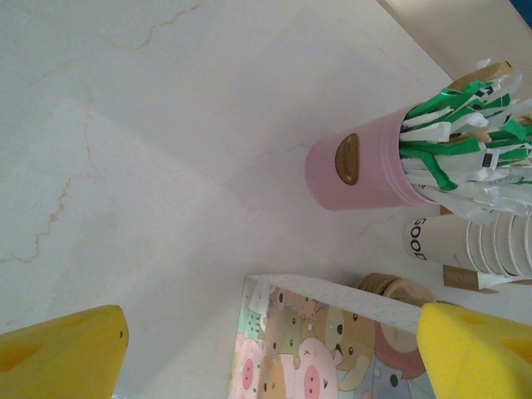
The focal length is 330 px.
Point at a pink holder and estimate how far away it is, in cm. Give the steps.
Location: (353, 169)
Opposite edges: (354, 128), (373, 207)
Span in pixels = sqrt((373 - 354)^2 + (207 - 128)^2) = 81 px
Physical span: about 9.1 cm
Depth = focal length * physical span / span in pixels = 330 * 9.1 / 81 = 37.1 cm
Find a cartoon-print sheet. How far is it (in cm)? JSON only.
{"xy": [302, 348], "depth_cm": 25.7}
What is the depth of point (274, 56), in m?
0.431
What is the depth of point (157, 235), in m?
0.347
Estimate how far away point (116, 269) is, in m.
0.327
